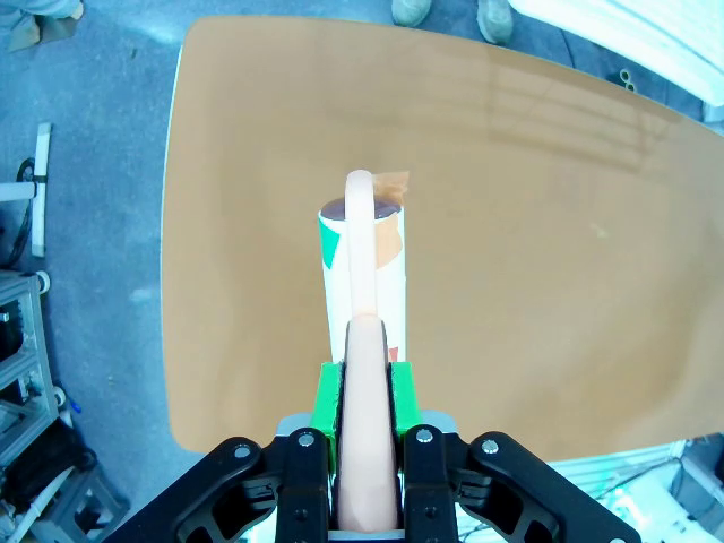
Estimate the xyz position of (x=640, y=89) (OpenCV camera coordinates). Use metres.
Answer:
(1.127, -0.757, 1.257)

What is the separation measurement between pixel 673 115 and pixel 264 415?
758 millimetres

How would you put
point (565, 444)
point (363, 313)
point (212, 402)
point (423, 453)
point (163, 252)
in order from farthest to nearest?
1. point (565, 444)
2. point (212, 402)
3. point (163, 252)
4. point (363, 313)
5. point (423, 453)

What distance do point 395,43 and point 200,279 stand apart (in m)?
0.37

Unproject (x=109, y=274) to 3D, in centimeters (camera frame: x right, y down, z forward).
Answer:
(-84.9, -1.2, 121.0)

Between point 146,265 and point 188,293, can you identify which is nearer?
point 188,293

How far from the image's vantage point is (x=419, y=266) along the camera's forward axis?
49.4 cm

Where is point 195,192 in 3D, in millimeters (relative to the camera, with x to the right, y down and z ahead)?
(-198, -102, 457)

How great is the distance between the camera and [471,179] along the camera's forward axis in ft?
1.56

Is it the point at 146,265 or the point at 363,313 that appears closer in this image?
the point at 363,313

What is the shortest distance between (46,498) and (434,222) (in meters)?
1.61

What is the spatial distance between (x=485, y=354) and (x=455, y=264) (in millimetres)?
133

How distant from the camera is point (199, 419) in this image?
1.695 ft

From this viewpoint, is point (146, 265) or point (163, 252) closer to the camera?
point (163, 252)

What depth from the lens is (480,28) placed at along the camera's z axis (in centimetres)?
118.2

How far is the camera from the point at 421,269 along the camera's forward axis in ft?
1.62

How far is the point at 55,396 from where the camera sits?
126.4 centimetres

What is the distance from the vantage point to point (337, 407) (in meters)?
0.12

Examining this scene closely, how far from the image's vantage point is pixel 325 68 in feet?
1.43

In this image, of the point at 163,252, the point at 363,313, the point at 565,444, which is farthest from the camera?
the point at 565,444

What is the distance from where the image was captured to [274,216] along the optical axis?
18.51 inches

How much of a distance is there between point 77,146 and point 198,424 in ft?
3.77

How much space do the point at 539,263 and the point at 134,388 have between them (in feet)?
4.54
